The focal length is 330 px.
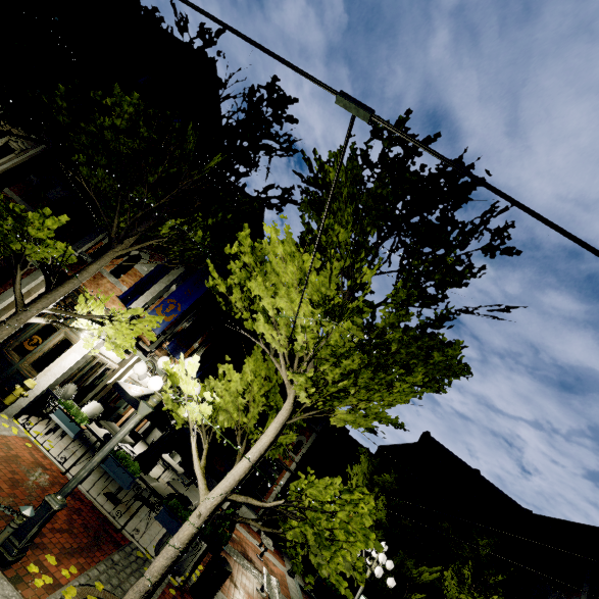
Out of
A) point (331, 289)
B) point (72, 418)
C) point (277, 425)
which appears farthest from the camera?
point (72, 418)

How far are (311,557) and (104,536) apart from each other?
523 centimetres

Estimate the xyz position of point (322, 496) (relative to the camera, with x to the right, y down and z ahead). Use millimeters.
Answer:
(428, 3449, 5762)

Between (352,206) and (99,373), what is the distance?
1104cm

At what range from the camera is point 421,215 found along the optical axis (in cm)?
647

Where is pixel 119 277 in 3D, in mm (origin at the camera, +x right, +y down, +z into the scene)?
(-5975, -765, 11113)

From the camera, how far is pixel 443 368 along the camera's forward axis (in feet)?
19.4

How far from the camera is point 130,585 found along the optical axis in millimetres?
6469

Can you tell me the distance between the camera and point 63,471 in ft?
27.6

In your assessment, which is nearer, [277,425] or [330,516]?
[330,516]

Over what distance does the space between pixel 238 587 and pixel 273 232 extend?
11563 millimetres

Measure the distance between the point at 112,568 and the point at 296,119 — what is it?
10966 millimetres

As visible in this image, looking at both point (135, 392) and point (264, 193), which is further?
point (135, 392)

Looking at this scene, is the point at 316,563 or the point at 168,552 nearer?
the point at 316,563

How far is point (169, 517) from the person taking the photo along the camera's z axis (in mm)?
7996

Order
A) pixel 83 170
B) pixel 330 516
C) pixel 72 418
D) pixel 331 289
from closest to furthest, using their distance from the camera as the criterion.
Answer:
pixel 331 289
pixel 330 516
pixel 83 170
pixel 72 418

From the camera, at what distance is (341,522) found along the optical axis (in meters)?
4.94

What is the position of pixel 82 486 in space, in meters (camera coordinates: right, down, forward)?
(-5.36, 4.62, 8.33)

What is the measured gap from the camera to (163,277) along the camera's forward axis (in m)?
10.7

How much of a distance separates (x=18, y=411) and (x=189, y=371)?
21.9ft

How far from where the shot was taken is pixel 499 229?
562cm

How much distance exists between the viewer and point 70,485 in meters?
5.27

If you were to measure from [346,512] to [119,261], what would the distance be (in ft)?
33.9
